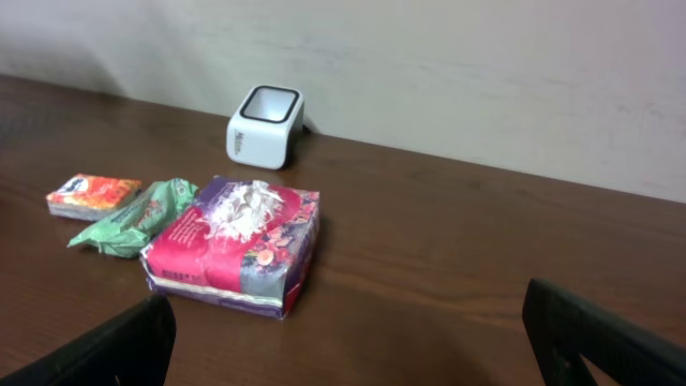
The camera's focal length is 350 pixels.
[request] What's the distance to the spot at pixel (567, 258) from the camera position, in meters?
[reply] 0.395
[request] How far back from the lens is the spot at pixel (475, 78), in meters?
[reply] 0.522
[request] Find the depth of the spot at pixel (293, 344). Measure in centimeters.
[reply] 26.8
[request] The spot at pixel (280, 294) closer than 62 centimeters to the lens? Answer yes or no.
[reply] yes
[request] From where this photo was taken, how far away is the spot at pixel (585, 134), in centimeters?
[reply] 52.6
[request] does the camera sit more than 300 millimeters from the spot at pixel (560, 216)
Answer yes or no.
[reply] yes
